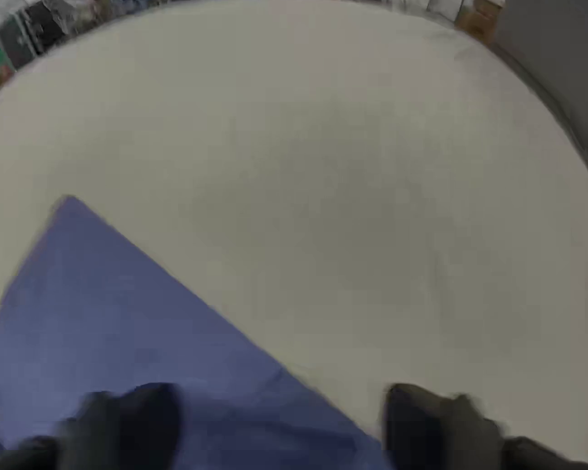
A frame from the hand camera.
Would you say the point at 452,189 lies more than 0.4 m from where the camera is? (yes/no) No
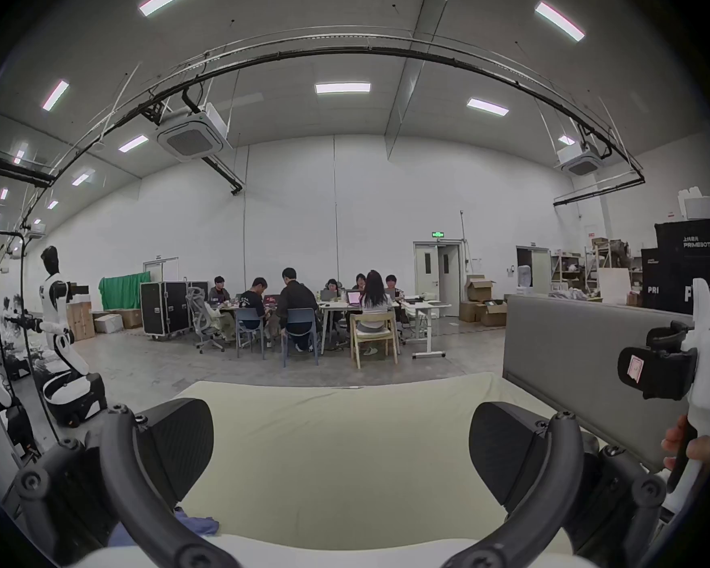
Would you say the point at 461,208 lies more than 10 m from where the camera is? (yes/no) No
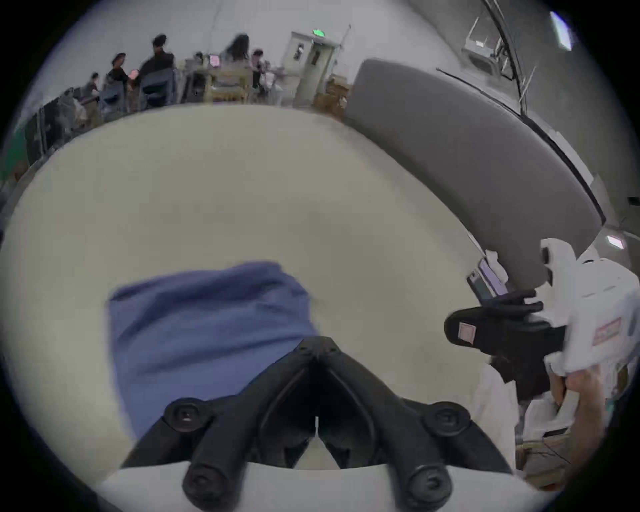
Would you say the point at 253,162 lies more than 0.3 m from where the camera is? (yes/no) Yes
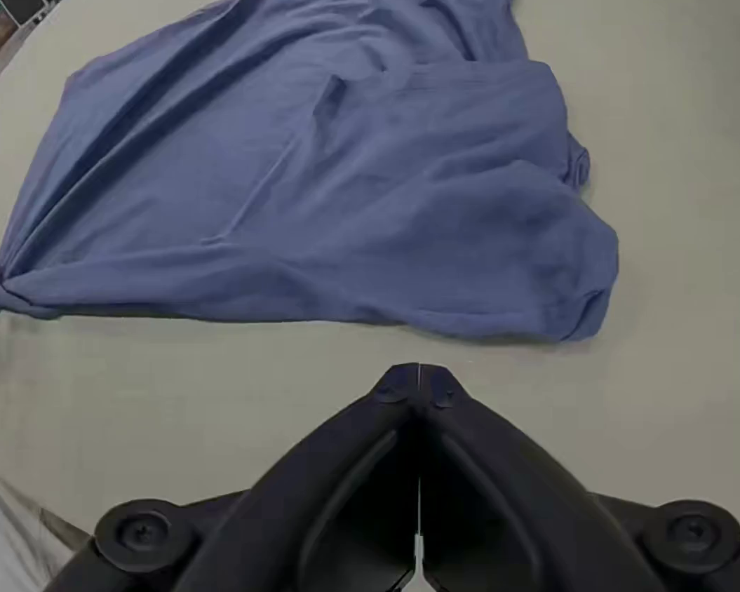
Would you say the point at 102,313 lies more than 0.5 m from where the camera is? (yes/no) No
